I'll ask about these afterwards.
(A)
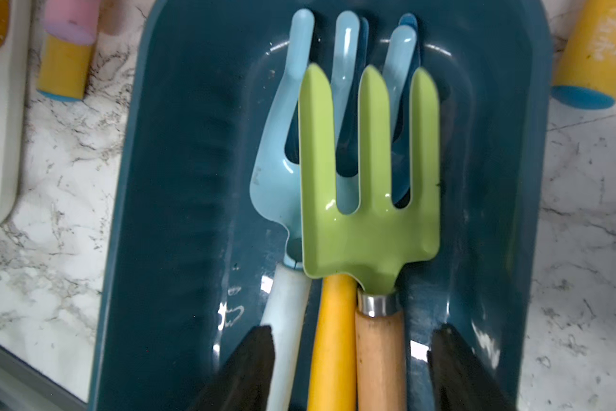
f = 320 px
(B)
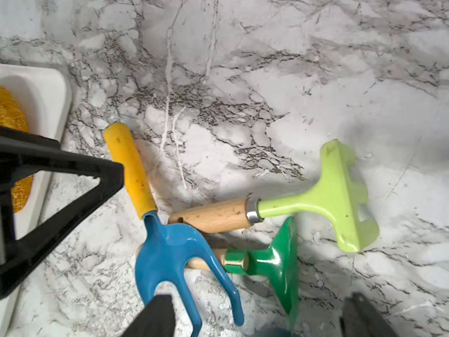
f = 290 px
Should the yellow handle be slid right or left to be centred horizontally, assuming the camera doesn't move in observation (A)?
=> left
